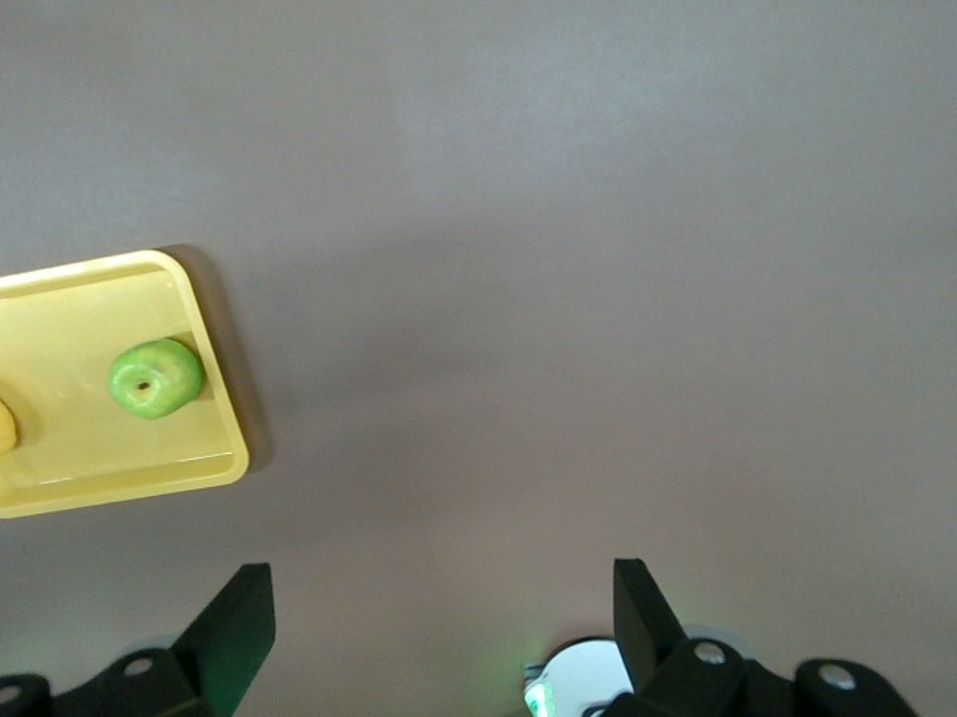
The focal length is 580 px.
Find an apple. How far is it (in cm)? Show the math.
Position in the image: (156, 377)
Opposite edges: (139, 346), (173, 412)
Size in pixels = √((173 − 139)² + (412 − 346)²) = 74 px
Physical size ≈ 7.4 cm
Depth = focal length × physical size / size in pixels = 580 × 7.4 / 74 = 58.0 cm
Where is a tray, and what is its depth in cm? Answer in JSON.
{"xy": [75, 314], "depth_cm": 61.5}
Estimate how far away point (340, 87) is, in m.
0.538
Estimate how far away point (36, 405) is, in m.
0.653
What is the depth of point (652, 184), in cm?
56.0
